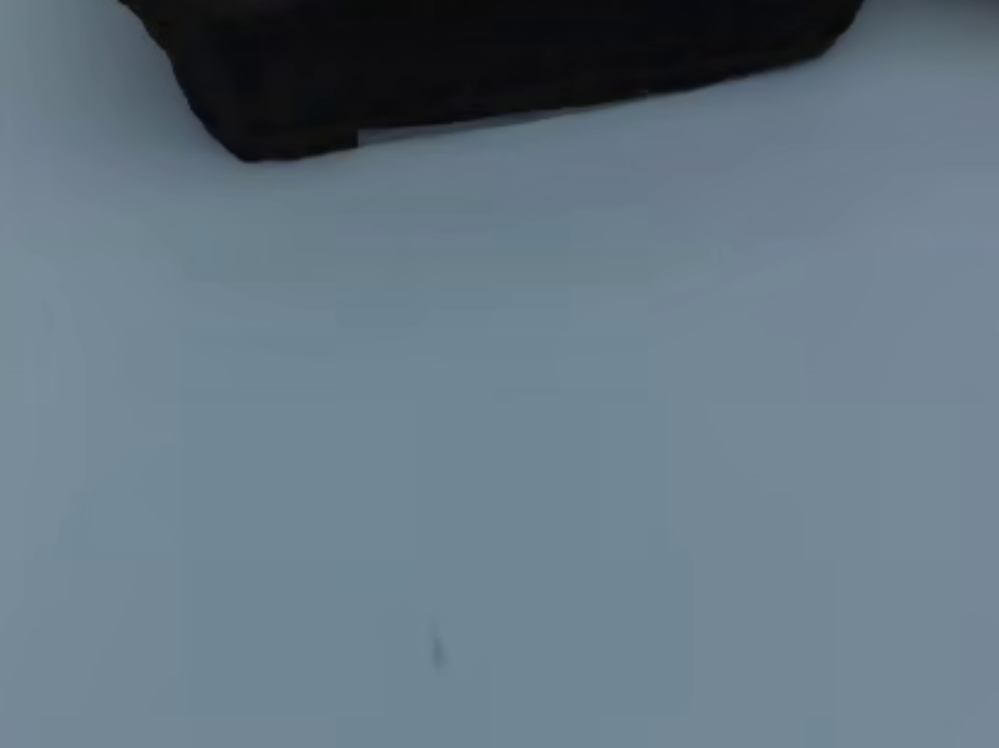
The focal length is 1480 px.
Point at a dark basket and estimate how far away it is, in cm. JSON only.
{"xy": [534, 47], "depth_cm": 50.4}
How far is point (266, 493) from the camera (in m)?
0.475
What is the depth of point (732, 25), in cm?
51.5
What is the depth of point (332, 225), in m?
0.526
